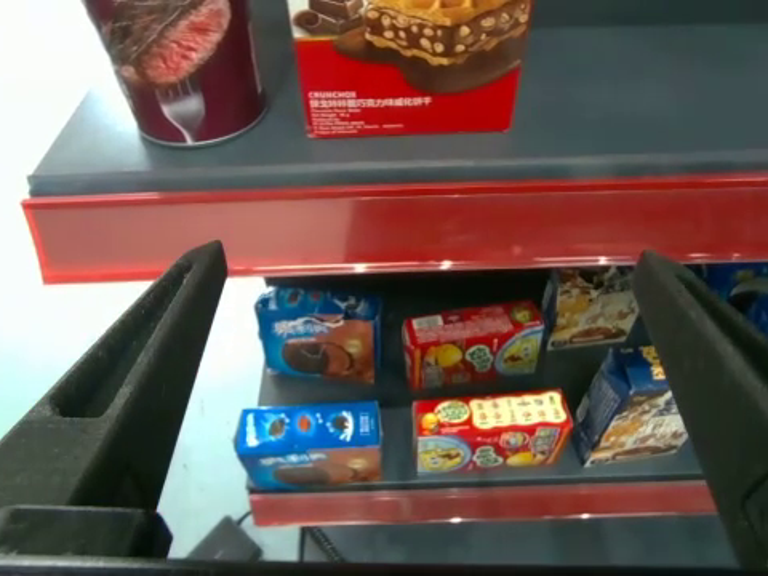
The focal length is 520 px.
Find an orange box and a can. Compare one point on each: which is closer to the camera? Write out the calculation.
Orange box: pixel (480, 432), depth ~ 49.5 cm
Can: pixel (175, 40), depth ~ 21.2 cm
Compare the depths: 21.2 < 49.5
Closer to the camera: can
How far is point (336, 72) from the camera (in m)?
0.220
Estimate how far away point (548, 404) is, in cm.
50.8
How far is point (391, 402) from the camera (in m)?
0.608
